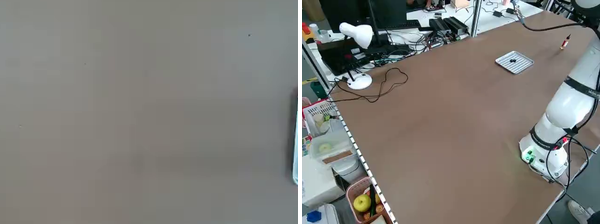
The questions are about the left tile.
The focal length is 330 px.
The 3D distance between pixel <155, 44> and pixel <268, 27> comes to 8.1 in.
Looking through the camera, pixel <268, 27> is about 25.4 in away.
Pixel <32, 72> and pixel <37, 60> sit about 0.9 in from each other.
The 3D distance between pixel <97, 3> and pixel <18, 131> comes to 10.9 in.
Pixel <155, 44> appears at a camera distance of 24.5 in.
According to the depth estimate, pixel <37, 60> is 23.5 in from the camera.
